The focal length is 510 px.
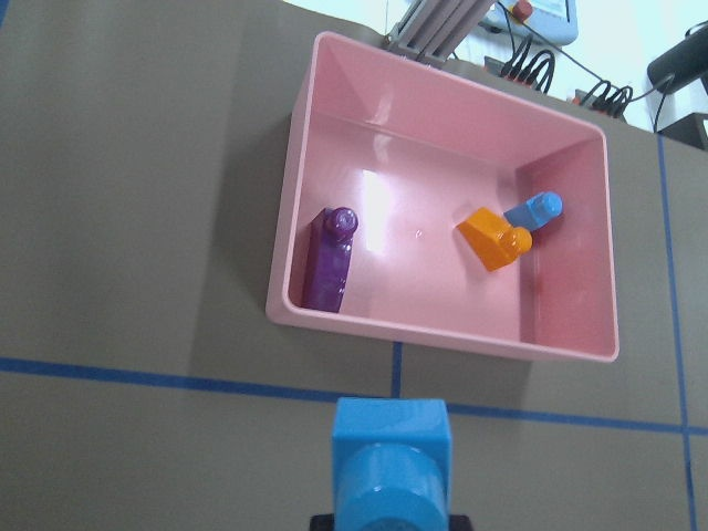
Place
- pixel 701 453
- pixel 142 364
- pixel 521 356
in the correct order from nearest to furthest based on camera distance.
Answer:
1. pixel 142 364
2. pixel 521 356
3. pixel 701 453

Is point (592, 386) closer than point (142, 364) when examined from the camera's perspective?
No

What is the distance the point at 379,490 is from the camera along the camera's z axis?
139mm

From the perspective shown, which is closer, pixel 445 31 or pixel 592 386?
pixel 445 31

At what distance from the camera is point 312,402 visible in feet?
1.517

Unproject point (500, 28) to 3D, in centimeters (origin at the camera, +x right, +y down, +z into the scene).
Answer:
(22.8, -37.5, 80.2)

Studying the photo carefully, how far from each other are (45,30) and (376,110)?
31.1 cm

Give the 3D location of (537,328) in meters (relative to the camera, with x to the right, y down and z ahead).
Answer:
(0.203, 0.066, 0.573)

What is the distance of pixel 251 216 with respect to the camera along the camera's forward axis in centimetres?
48.4

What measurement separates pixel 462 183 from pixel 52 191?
0.407 metres

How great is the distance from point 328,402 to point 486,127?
0.327 metres

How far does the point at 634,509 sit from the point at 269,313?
18.14 inches

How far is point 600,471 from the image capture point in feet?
1.842

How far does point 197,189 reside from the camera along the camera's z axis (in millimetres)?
471

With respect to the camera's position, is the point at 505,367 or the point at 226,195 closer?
the point at 226,195

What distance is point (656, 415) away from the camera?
61.2 cm

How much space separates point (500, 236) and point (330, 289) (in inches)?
7.78

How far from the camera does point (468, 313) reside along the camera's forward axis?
0.545m

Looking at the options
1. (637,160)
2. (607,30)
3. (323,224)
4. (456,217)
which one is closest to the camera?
(323,224)

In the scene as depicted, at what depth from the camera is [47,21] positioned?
45.7 cm

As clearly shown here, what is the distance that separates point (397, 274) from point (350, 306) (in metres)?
0.063

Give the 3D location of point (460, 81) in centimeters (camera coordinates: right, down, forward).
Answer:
(9.9, -17.6, 48.2)

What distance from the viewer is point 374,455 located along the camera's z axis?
0.152 metres
